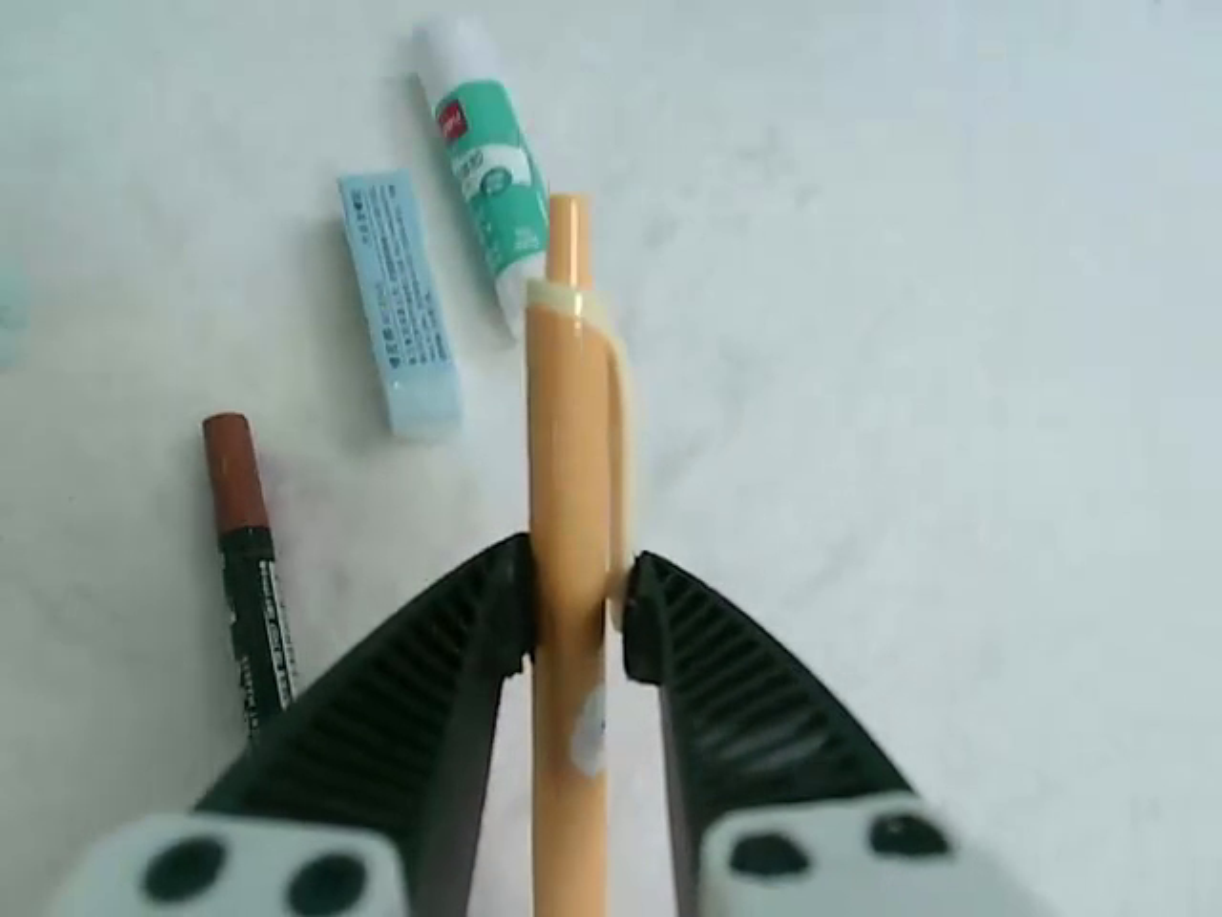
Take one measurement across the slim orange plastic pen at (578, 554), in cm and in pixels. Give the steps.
Actual span ≈ 1.7 cm
Edge pixels: (532, 555), (631, 554)
Span in the image = sqrt((631 - 532)^2 + (555 - 554)^2) = 99 px
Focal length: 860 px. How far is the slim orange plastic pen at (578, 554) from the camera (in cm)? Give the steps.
Distance from the camera = focal length * actual span / span in the image = 860 * 1.7 / 99 = 14.8 cm
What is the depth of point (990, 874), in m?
0.077
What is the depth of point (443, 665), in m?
0.111
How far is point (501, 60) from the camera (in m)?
0.266
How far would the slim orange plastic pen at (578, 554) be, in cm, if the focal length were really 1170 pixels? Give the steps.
Distance from the camera = focal length * actual span / span in the image = 1170 * 1.7 / 99 = 20.1 cm
